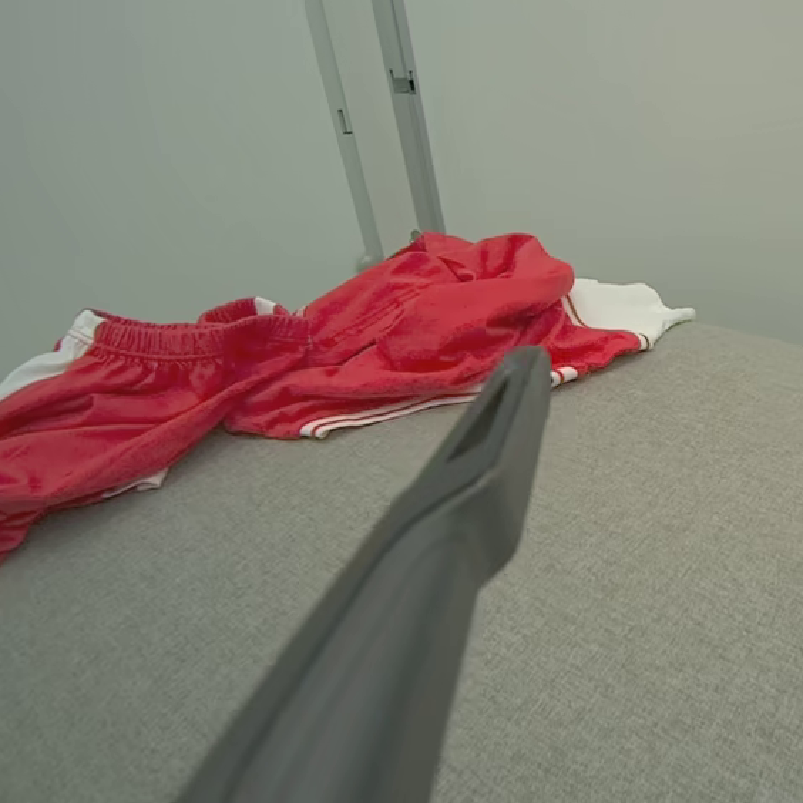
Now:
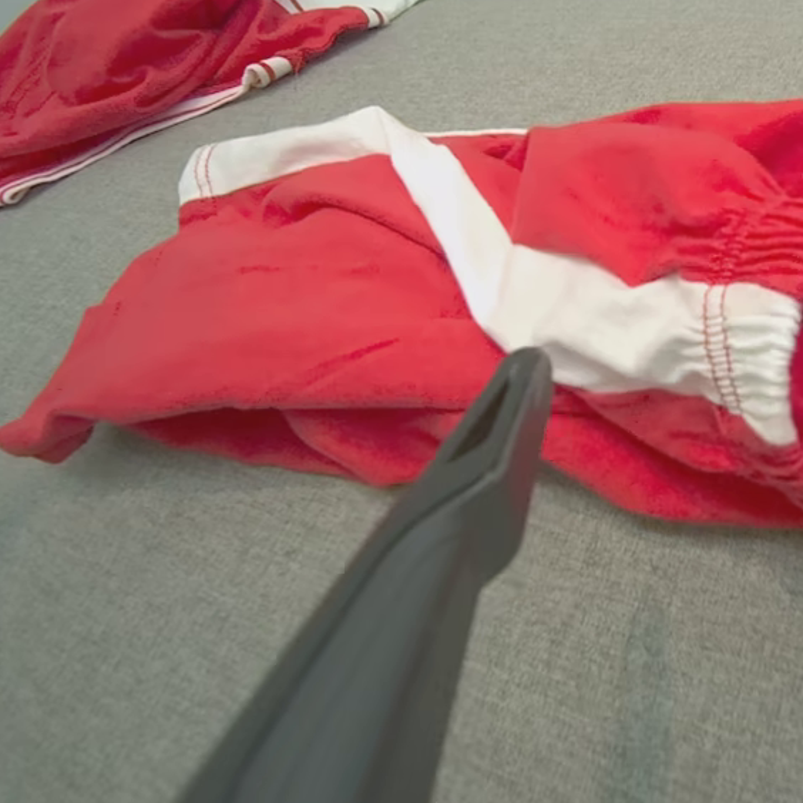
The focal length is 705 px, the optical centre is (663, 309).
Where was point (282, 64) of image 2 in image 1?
[571, 373]
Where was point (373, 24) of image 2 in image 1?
[642, 348]
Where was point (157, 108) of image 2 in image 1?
[461, 387]
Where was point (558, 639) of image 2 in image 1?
out of view
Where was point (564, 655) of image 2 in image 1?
out of view
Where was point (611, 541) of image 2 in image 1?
out of view
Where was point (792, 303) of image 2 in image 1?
out of view
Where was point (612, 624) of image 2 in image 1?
out of view
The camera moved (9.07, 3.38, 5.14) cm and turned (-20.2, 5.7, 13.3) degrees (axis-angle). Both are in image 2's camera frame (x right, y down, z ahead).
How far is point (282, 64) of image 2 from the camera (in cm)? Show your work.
In image 1: (571, 373)
Lens distortion: small
Corrected for the turn = (571, 373) rotated by (20.2, -5.7, -13.3) degrees = (483, 150)
Disparity in x = 483 - 282 = 201 px
Pixels from centre = 483 - 663 = -180 px
Depth = (focal length * move right - pixels from centre * move ahead) / disparity = (705 * 9.07 - (-180) * 5.14) / 201 = (6394.35 - (-925.2)) / 201 = 7319.55 / 201 = 36.4 cm
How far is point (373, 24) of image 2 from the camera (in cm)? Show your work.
In image 1: (642, 348)
Lens distortion: small
Corrected for the turn = (642, 348) rotated by (20.2, -5.7, -13.3) degrees = (549, 107)
Disparity in x = 549 - 373 = 176 px
Pixels from centre = 549 - 663 = -114 px
Depth = (focal length * move right - pixels from centre * move ahead) / disparity = (705 * 9.07 - (-114) * 5.14) / 176 = (6394.35 - (-585.96)) / 176 = 6980.31 / 176 = 39.7 cm
